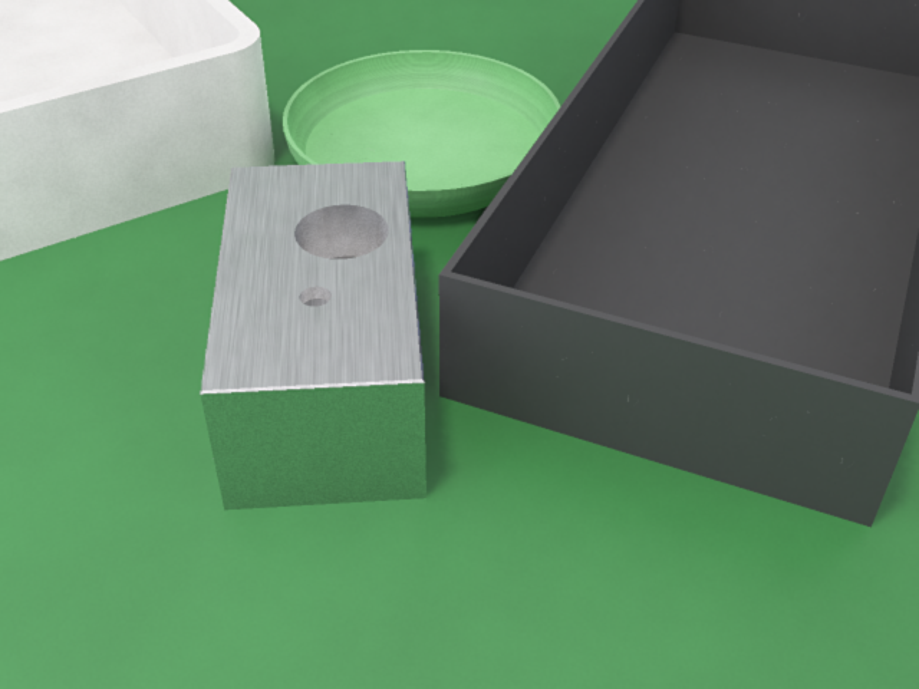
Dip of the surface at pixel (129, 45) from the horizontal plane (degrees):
0
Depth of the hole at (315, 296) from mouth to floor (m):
0.004
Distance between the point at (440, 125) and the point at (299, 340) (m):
0.173
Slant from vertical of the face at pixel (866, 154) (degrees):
90
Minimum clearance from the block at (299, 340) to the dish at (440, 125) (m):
0.020
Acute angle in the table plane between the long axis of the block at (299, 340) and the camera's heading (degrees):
5
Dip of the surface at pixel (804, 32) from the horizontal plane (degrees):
90
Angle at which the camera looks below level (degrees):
41
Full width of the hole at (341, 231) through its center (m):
0.025
